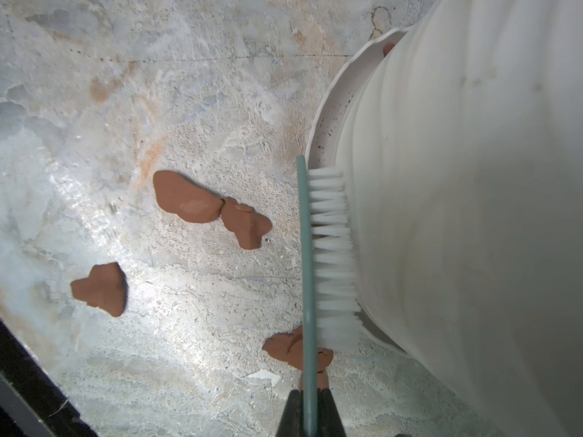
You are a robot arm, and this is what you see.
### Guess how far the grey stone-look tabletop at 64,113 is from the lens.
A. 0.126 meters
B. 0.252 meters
A.

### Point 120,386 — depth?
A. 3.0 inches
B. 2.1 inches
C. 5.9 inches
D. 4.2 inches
C.

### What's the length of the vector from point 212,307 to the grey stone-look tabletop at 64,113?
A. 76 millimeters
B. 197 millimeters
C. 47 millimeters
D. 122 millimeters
D.

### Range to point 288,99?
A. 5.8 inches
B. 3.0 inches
A.

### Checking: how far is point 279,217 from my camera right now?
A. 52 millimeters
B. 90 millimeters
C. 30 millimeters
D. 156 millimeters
D.

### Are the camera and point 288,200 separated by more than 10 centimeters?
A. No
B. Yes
B.

